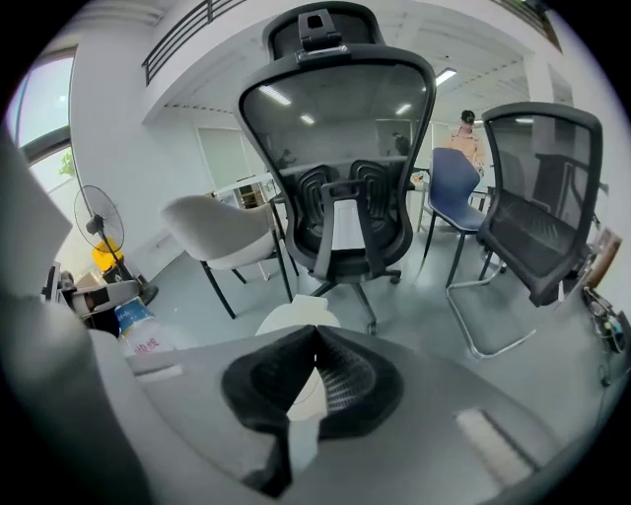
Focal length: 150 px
Along the camera's viewing axis, the surface at column 300, row 277 is one hundred fifteen centimetres out.
The camera is separated from the surface at column 382, row 282 by ninety-five centimetres.
Out of the surface at column 315, row 169 and the surface at column 257, row 191, closest to the camera is the surface at column 315, row 169.
Seen from the camera, the surface at column 313, row 242 lies at a depth of fifty-seven centimetres.
Measured from the camera, the surface at column 323, row 367 is nine centimetres away.
In this image, the depth of the surface at column 277, row 142 is roughly thirty-five centimetres.
